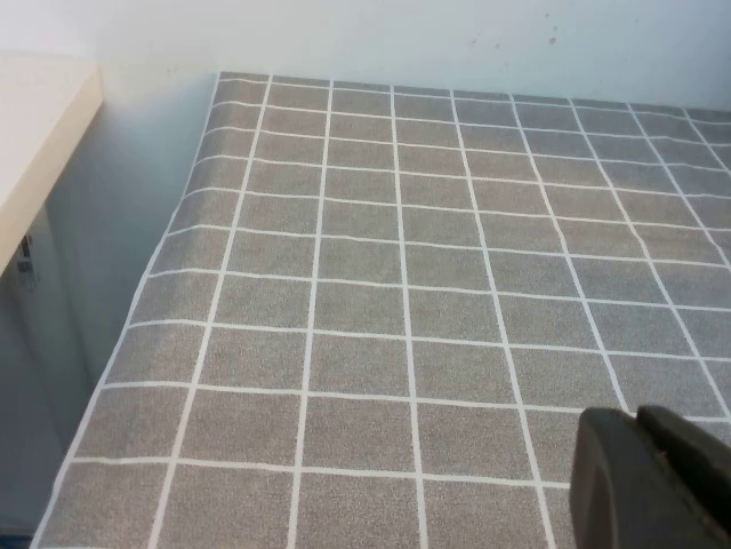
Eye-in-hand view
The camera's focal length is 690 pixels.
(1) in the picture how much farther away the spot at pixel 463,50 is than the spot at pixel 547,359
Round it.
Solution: By about 21 centimeters.
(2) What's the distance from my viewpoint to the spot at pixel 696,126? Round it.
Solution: The spot at pixel 696,126 sits about 57 centimeters away.
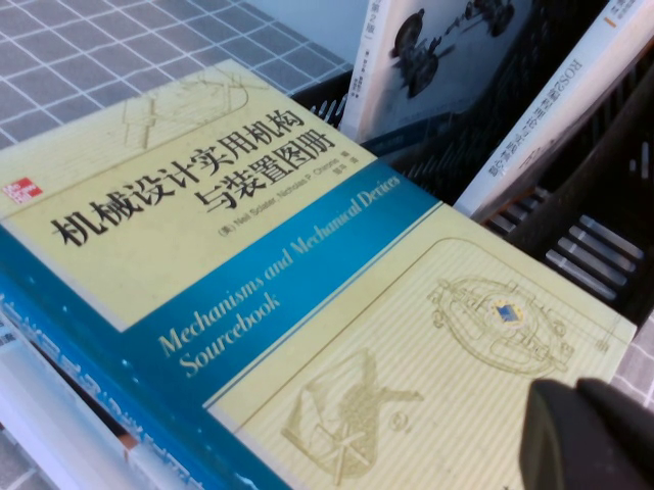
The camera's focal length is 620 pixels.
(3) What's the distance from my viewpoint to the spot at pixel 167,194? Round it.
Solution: The spot at pixel 167,194 sits about 29 centimeters away.
